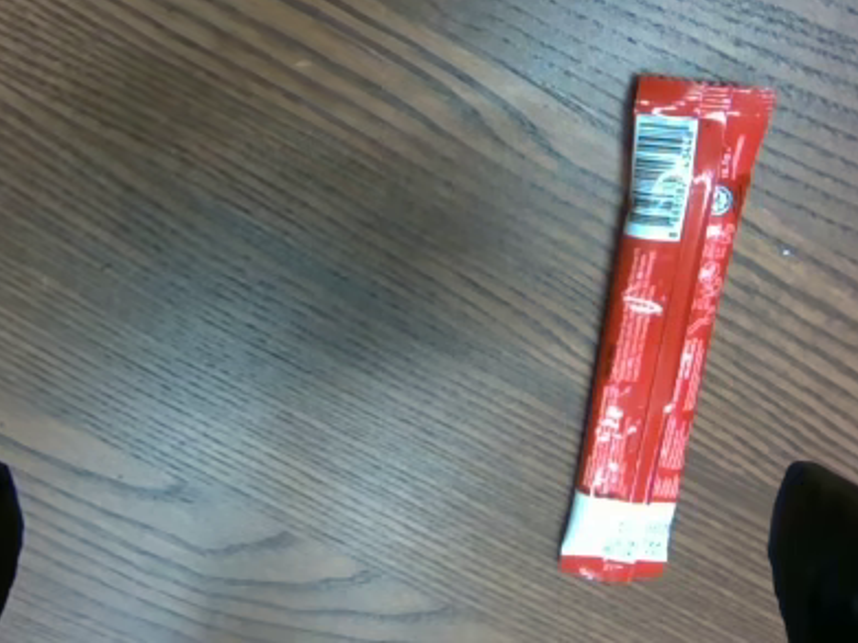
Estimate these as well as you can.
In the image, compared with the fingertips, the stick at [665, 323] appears higher.
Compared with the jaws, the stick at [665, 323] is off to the right.
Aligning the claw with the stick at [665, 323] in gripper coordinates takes 8.0 cm right and 3.5 cm down.
